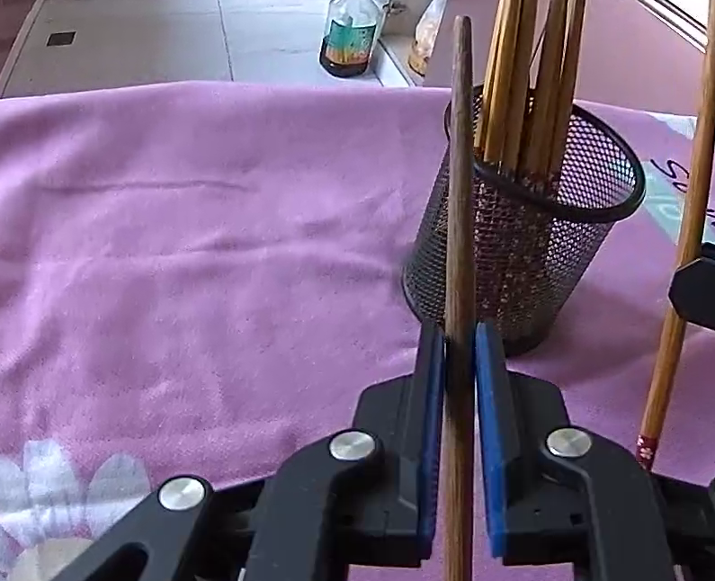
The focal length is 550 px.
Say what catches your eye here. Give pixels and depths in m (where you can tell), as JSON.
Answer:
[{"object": "black mesh cup", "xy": [522, 236]}, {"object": "pink tablecloth", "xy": [92, 262], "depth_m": 0.243}, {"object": "oil bottle", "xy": [352, 33], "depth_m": 1.634}, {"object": "dark brown chopstick", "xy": [460, 199]}]

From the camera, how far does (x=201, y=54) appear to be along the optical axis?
1690 millimetres

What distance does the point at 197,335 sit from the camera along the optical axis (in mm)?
233

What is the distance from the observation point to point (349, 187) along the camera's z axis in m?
0.308

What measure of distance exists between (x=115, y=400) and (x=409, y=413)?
158 millimetres

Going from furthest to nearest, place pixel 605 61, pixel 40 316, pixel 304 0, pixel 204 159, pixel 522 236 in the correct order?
pixel 304 0 > pixel 605 61 > pixel 204 159 > pixel 40 316 > pixel 522 236

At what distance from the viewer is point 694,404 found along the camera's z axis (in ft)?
0.799

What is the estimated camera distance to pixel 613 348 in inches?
10.38

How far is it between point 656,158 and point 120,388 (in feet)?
1.356

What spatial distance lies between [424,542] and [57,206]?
25.8 cm

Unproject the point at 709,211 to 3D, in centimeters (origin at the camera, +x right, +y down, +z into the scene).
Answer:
(26.8, -5.3, 36.1)

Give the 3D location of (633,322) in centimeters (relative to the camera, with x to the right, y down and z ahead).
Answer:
(14.9, 2.2, 27.6)

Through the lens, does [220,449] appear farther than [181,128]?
No

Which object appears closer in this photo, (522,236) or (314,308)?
(522,236)

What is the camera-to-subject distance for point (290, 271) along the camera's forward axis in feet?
0.870

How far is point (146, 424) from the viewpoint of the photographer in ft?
0.667

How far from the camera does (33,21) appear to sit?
164.9 centimetres

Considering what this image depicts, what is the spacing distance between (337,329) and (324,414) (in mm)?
43
